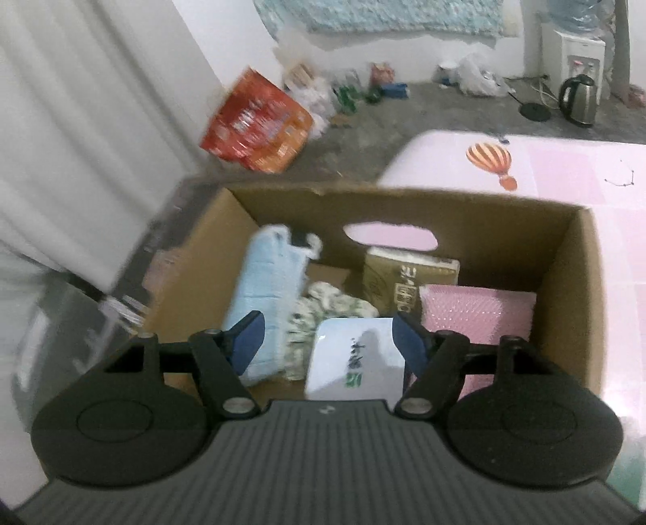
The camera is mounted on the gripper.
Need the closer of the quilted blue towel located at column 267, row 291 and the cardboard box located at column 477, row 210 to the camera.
the cardboard box
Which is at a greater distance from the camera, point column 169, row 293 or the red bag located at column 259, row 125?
the red bag located at column 259, row 125
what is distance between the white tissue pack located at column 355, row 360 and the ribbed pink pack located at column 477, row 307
~9.3 centimetres
